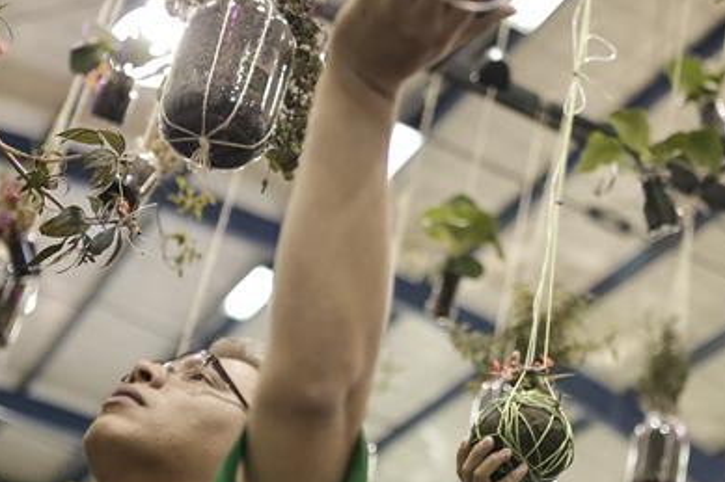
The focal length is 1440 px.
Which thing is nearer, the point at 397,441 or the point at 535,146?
the point at 535,146

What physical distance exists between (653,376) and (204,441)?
14.1ft

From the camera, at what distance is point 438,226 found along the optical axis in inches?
210

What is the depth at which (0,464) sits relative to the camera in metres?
15.2

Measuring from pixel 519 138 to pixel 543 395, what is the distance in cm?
631

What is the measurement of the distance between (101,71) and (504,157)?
15.9ft

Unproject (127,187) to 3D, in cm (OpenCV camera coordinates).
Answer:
(-38, -9, 235)

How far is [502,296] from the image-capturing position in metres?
9.28

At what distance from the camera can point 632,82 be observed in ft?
25.1

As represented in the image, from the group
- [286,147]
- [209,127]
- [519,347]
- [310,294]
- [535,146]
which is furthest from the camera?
[535,146]

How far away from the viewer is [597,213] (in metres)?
5.56

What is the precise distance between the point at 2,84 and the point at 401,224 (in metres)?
2.57

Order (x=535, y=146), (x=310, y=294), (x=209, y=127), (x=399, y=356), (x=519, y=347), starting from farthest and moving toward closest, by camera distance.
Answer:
(x=399, y=356)
(x=535, y=146)
(x=519, y=347)
(x=209, y=127)
(x=310, y=294)

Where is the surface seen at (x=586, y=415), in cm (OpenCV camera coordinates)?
(170, 133, 1082)

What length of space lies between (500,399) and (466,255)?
128 inches

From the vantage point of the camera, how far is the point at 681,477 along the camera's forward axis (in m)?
4.92

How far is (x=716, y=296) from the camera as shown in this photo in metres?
9.00

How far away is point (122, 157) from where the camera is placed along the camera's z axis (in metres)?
2.09

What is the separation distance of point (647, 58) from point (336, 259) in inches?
262

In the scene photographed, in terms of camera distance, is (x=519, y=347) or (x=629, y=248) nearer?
(x=519, y=347)

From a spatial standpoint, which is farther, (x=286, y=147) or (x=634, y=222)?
(x=634, y=222)

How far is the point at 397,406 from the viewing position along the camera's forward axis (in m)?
11.8

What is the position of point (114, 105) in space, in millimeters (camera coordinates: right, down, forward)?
(-669, -368, 3949)
